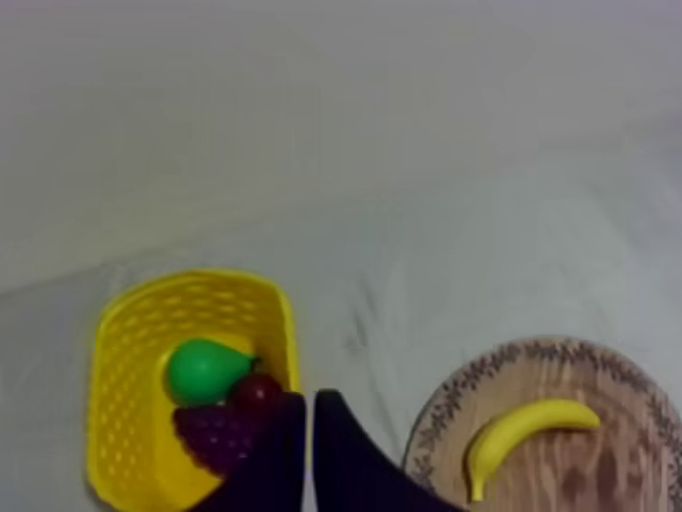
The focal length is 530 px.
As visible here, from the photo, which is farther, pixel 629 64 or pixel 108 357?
pixel 629 64

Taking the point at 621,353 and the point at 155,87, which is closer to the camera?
the point at 155,87

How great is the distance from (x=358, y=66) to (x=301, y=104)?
0.244 ft

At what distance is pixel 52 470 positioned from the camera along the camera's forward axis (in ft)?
1.580

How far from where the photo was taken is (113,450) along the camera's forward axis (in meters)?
0.412

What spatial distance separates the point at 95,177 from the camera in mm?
529

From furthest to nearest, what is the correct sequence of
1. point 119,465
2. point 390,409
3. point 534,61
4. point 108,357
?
1. point 534,61
2. point 390,409
3. point 108,357
4. point 119,465

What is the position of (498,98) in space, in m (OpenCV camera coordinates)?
(0.200, -0.196, 0.621)

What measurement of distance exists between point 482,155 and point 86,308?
0.554 m

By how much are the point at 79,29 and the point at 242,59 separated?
165 mm

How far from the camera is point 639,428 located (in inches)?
18.82

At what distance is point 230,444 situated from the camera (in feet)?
1.480

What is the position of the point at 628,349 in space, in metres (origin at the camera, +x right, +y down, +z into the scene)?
(0.333, 0.105, 0.536)

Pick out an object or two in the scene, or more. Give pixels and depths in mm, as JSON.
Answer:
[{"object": "green pear", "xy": [203, 369], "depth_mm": 492}, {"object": "small red fruit", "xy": [259, 394], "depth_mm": 485}]

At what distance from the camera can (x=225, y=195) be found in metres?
0.613

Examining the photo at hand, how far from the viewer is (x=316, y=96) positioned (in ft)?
1.796

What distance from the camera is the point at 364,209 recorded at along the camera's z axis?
675mm

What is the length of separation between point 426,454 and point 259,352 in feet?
0.664
